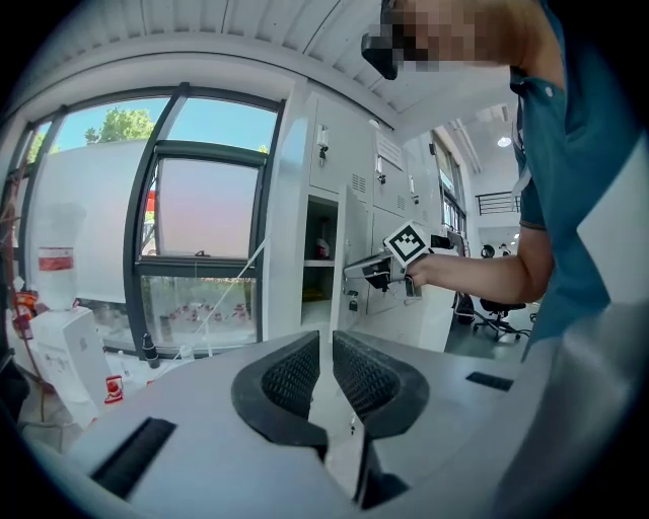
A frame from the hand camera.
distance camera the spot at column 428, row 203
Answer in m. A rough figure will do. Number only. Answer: 0.91
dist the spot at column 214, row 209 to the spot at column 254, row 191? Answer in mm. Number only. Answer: 338
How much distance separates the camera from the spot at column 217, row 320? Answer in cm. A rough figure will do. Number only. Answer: 101
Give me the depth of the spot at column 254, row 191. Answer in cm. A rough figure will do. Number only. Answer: 110
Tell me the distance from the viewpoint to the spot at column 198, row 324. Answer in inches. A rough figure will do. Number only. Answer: 36
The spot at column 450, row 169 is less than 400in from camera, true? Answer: Yes
